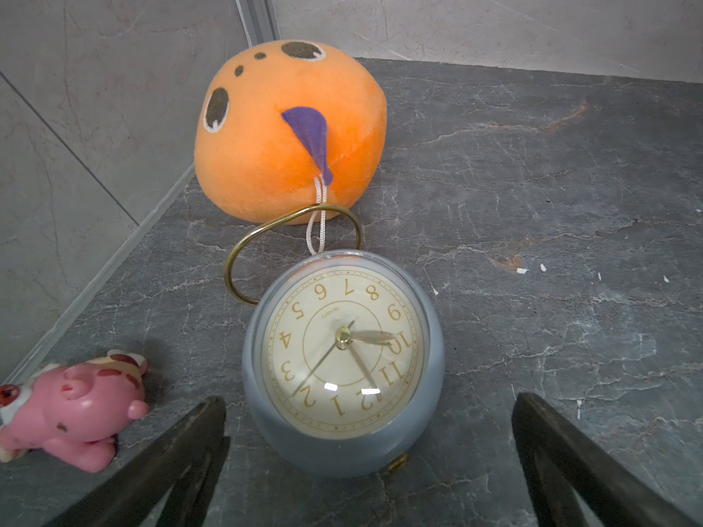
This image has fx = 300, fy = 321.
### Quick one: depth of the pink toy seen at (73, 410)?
5.2 in, roughly.

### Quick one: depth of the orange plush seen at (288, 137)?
5.7 in, roughly.

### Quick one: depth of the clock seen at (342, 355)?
4.7 in, roughly.

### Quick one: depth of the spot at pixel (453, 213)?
8.4 in, roughly.

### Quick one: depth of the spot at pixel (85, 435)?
5.4 in, roughly.

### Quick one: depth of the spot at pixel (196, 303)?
7.5 in, roughly.

